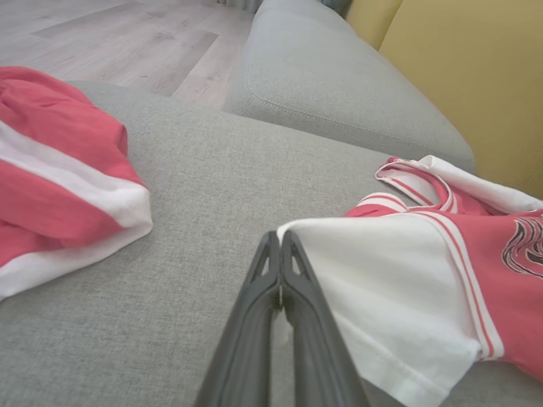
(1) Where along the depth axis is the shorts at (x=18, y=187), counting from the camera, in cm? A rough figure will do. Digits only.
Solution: 13
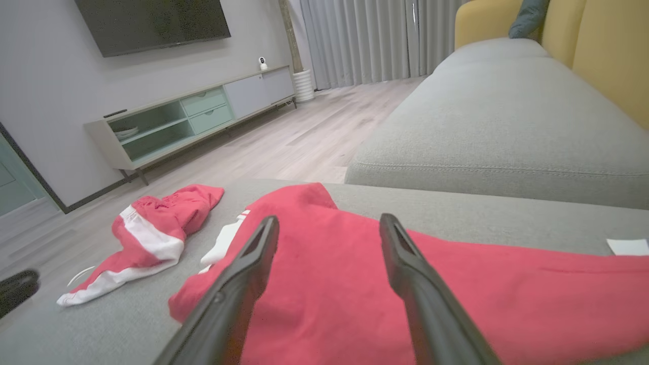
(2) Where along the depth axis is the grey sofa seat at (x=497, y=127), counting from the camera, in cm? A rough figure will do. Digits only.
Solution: 48
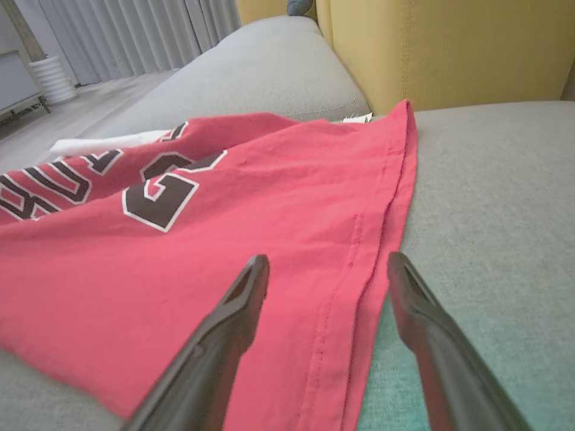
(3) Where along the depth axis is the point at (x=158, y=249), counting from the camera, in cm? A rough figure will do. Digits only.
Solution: 20
